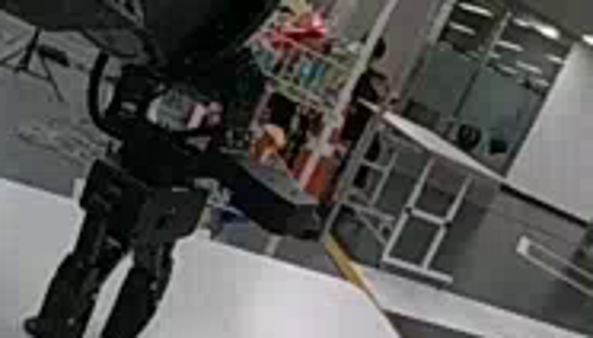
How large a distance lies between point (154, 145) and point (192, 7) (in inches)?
4.74

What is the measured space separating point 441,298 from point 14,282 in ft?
10.765

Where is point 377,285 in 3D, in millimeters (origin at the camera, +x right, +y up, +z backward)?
(420, -600, -3519)

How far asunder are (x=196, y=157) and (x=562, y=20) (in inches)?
239.65

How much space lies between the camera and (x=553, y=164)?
6.073 meters

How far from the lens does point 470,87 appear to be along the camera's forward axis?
605.0 centimetres

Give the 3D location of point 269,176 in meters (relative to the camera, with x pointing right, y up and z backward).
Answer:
(-0.019, -0.007, -0.528)

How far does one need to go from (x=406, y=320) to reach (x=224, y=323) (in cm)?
255.8

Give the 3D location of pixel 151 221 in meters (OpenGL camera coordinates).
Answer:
(-0.107, -0.041, -0.543)

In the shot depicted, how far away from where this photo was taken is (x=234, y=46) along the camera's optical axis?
0.505m

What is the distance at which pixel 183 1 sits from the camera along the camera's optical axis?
44.3cm

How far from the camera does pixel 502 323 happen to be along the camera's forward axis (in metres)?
3.734

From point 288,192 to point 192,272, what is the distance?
356 mm

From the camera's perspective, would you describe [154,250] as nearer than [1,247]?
Yes

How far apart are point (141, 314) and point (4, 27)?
17.884ft

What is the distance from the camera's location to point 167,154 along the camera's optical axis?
20.70 inches

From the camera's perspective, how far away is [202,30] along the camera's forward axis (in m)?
0.476

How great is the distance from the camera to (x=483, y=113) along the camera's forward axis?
19.915ft

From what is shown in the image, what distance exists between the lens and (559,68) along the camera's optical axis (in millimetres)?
5957
